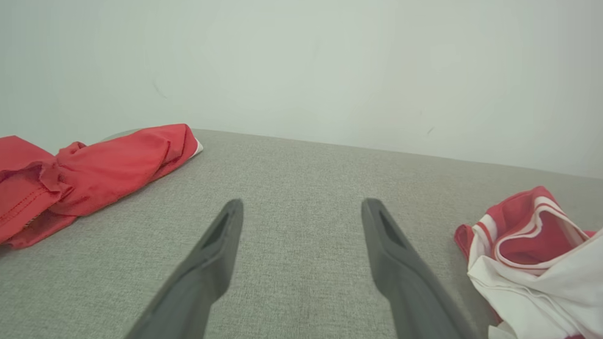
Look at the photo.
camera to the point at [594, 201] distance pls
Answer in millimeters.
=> 400 millimeters
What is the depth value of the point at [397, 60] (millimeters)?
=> 588 millimeters
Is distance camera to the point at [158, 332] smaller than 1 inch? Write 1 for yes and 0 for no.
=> 0
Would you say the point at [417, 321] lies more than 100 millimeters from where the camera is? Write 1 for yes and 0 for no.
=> 0
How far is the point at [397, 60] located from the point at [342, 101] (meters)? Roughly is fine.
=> 0.13 meters
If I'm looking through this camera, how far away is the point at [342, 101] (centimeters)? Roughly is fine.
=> 62 centimeters
